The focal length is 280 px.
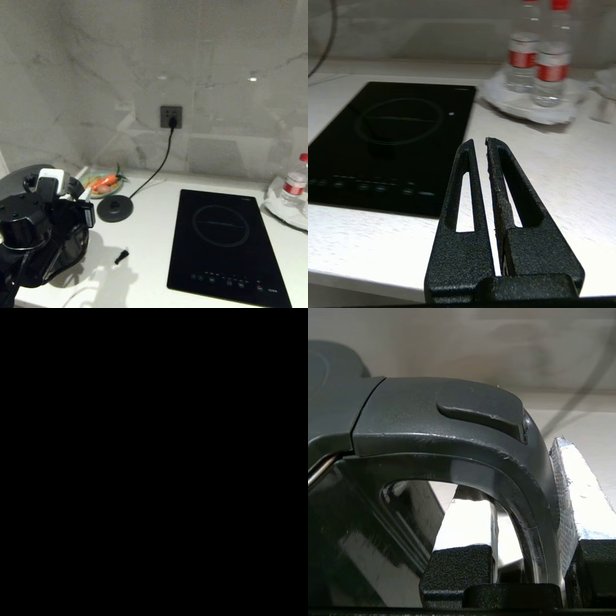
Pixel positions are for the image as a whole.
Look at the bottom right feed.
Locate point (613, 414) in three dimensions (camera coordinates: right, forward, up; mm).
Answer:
(325, 560, 103)

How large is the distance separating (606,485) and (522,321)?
12.92 inches

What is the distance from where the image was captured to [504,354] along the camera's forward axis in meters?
0.540

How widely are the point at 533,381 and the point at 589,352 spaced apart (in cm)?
12.0

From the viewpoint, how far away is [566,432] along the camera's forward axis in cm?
56.3

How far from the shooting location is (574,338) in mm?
492

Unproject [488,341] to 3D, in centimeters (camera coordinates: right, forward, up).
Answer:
(5.1, 53.0, 23.1)

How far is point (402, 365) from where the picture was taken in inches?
23.50

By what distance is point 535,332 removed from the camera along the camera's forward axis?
19.70 inches

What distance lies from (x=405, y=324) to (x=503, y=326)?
18.3 centimetres

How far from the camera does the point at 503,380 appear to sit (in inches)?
22.71

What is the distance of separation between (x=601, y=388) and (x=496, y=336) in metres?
0.240

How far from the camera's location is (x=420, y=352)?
0.572 meters

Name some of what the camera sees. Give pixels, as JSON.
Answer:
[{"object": "handle", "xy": [480, 449]}]

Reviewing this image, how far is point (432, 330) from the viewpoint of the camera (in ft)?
1.766
